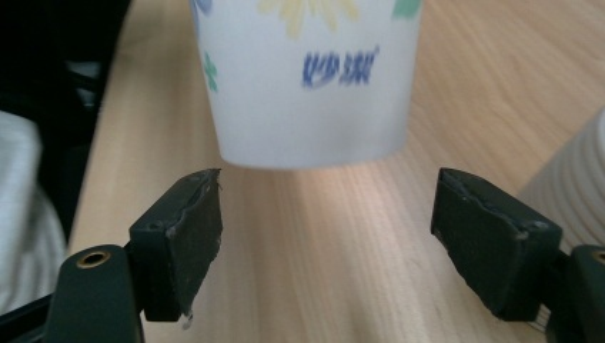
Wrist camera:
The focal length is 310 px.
How far from the camera would you say pixel (588, 19) is? Roughly is fine.
The camera is 274 mm from pixel (588, 19).
How far from the camera would you say pixel (552, 70) is? Roughly is fine.
The camera is 243 mm from pixel (552, 70).
How far from the camera would you say pixel (453, 73) is? Roughly is fine.
The camera is 251 mm from pixel (453, 73).
How far from the camera would you say pixel (234, 325) is? Roughly is fine.
The camera is 161 mm from pixel (234, 325).
How far from the camera would you say pixel (87, 187) is? Roughly is fine.
The camera is 221 mm from pixel (87, 187).
How far from the camera would you say pixel (179, 123) is? Roughly is fine.
The camera is 246 mm from pixel (179, 123).
How far does pixel (565, 213) lie from the point of view of this shot? Roughly is fine.
Roughly 107 mm from the viewpoint.
Find the real distance, not the image one, between pixel (179, 123) and pixel (588, 19). Roughly is fine.
roughly 366 mm
